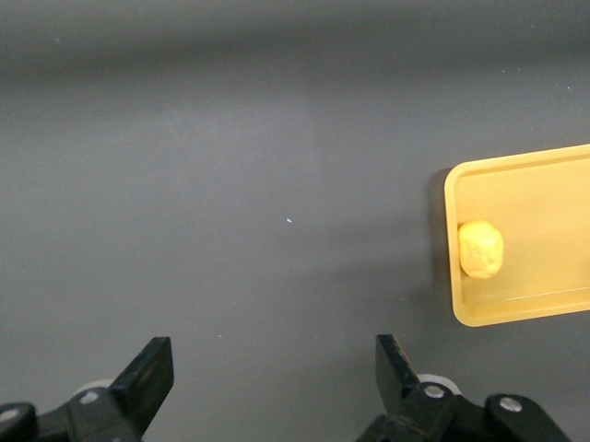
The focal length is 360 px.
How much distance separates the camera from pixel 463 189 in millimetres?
559

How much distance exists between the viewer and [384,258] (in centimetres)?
57.6

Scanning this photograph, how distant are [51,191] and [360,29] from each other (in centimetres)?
53.1

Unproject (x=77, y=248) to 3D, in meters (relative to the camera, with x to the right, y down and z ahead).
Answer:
(-0.350, 0.037, 0.564)

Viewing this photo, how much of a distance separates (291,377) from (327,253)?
22.3cm

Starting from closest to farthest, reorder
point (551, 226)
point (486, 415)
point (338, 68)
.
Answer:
1. point (486, 415)
2. point (338, 68)
3. point (551, 226)

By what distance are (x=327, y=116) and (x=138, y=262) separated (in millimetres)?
376

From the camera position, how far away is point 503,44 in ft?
1.731

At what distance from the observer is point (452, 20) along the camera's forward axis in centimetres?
52.1

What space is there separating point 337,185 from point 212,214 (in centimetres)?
20.1

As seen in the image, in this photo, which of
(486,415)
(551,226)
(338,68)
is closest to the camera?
(486,415)

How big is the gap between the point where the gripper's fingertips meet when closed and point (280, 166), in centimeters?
41.5

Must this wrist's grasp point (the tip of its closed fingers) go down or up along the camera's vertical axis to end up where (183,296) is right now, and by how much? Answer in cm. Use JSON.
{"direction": "down", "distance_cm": 5.3}

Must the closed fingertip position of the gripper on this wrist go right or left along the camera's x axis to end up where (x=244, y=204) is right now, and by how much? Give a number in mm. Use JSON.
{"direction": "left", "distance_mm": 72}

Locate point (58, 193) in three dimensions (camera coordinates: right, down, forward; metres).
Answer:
(-0.372, -0.048, 0.550)

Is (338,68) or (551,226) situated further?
(551,226)

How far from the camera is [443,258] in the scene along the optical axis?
1.895ft

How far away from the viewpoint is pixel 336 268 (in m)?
0.577

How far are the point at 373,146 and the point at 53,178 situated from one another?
1.628 ft

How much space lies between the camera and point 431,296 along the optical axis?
0.587 meters

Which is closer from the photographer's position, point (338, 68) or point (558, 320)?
point (338, 68)

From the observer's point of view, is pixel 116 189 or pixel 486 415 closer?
pixel 486 415

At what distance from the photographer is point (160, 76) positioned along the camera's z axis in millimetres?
526

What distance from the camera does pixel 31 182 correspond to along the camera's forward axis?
54.7 centimetres

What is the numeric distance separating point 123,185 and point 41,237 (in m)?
0.157

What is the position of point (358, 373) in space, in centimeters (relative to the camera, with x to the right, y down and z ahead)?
(10.3, 25.3, 60.6)

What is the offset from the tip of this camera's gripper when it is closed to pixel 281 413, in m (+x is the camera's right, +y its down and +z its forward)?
(-0.018, 0.265, 0.451)
